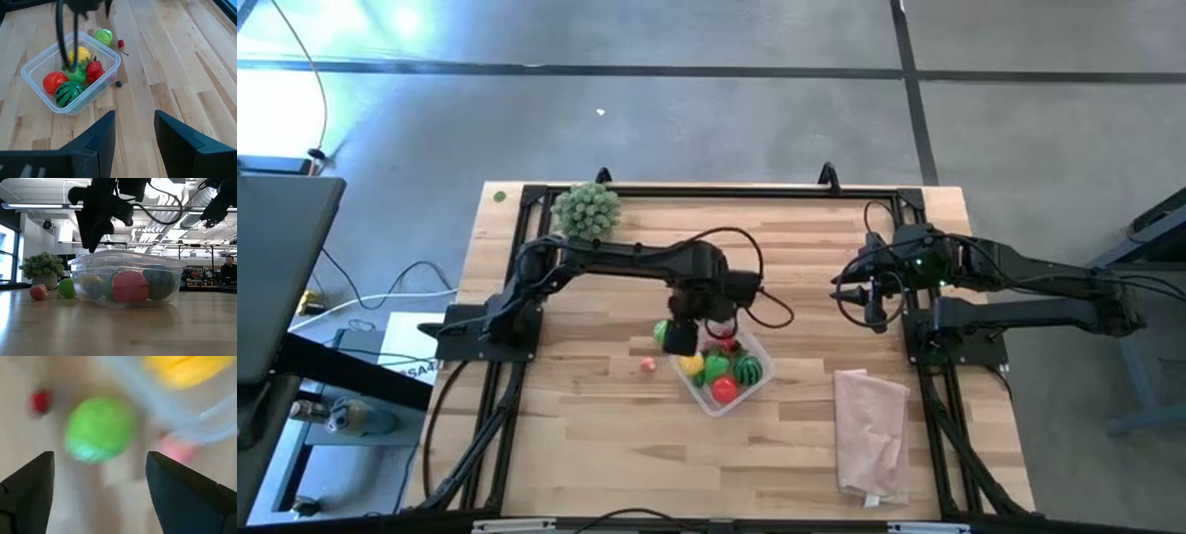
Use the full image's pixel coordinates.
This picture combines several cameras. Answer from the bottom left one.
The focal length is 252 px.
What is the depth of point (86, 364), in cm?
19.7
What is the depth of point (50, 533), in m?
0.314
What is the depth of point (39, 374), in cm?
20.1
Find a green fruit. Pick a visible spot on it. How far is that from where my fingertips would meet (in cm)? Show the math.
Where the fingertips would meet: at (105, 464), depth ~ 11.0 cm
Green fruit: at (99, 428), depth ~ 18.4 cm
Forward = object depth - fingertip depth = 18.4 - 11.0 = 7.4 cm
Right of the fingertips ~ 0.2 cm
Down from the fingertips ~ -1.4 cm
Straight-line distance = sqrt(forward**2 + right**2 + down**2) = sqrt(7.4**2 + 0.2**2 + (-1.4)**2) = 7.5 cm
